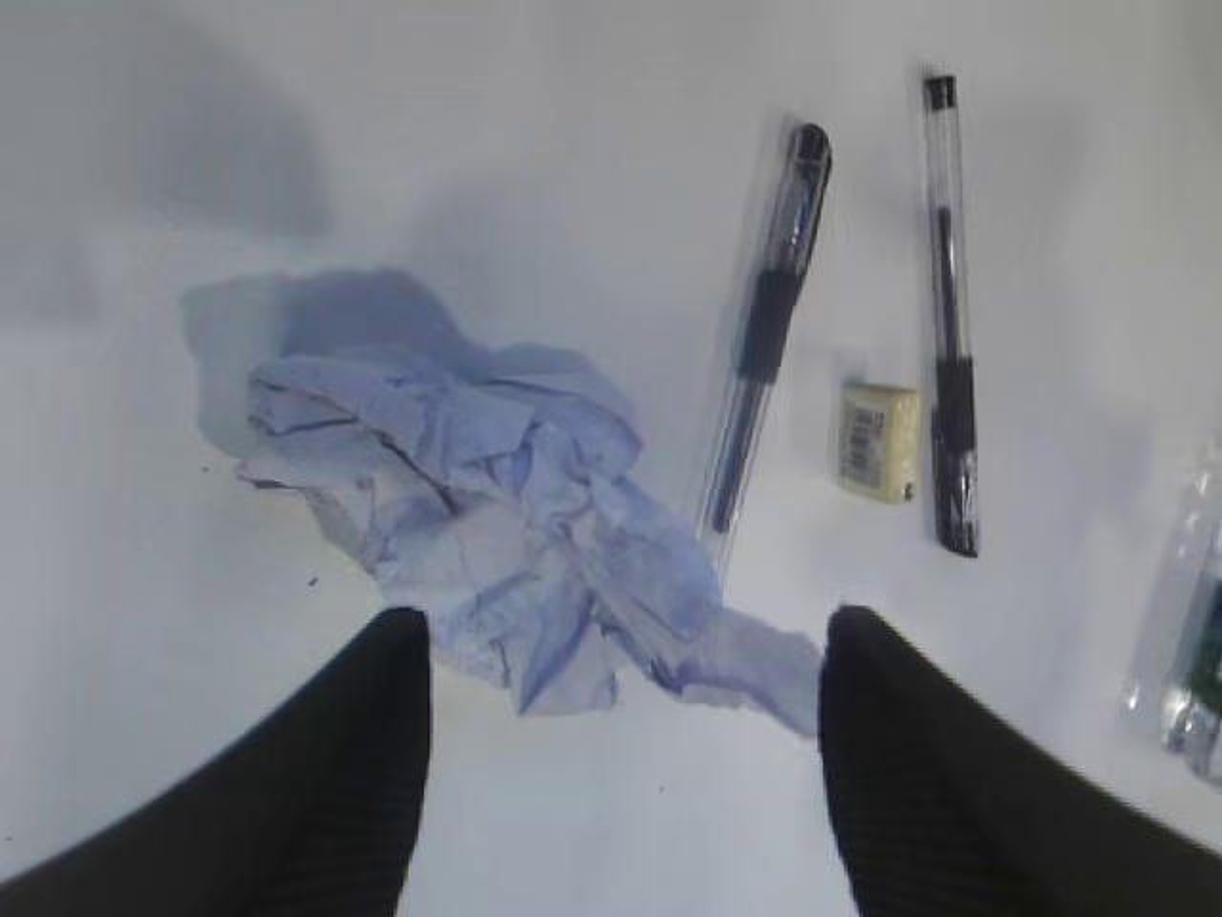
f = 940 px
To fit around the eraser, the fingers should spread 2.4 cm.
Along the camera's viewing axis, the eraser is 26.7 cm out.
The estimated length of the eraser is 3.3 cm.
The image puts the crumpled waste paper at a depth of 18.8 cm.
